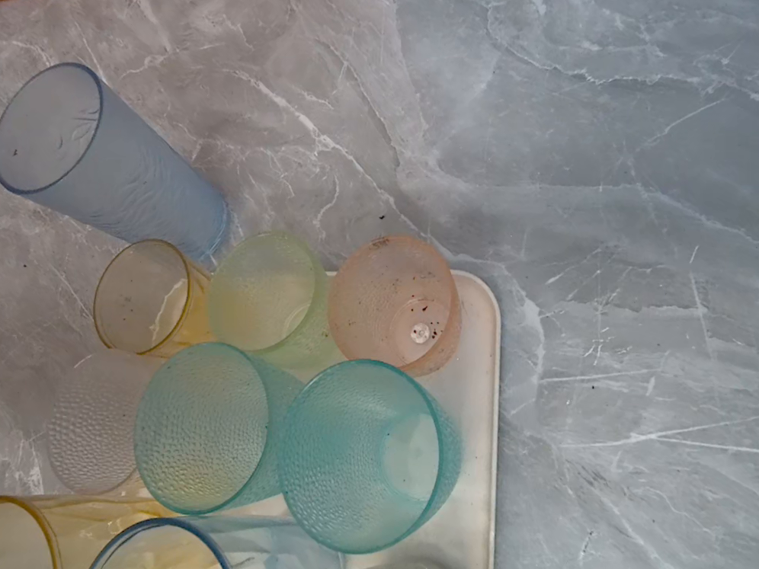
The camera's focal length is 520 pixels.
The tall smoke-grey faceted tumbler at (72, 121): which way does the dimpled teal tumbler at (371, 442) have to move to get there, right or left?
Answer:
left
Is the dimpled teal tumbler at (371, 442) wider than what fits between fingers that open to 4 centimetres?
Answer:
Yes
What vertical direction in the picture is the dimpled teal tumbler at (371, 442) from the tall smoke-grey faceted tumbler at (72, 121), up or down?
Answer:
down
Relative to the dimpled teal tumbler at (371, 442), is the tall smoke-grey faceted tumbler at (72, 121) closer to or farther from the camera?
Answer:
farther
